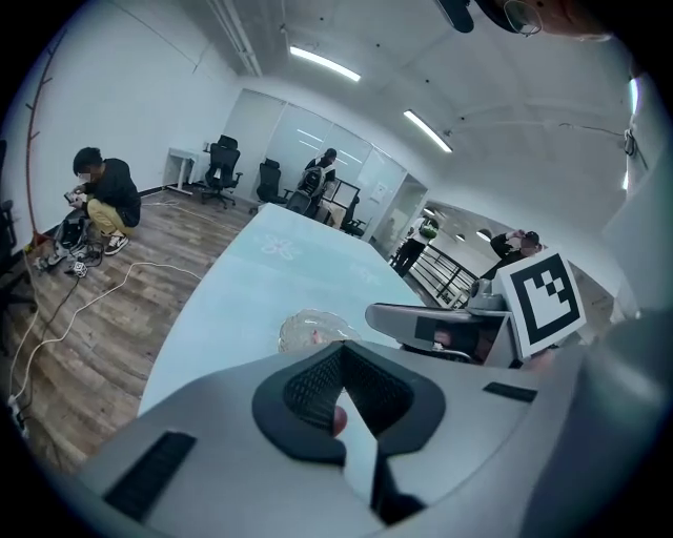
From the plate at (299, 319) to pixel (342, 168) it is 3.75 m.
From the look of it, the plate at (299, 319) is 0.27 m from the camera.
The scene depth at pixel (252, 129) is 2.35 m.
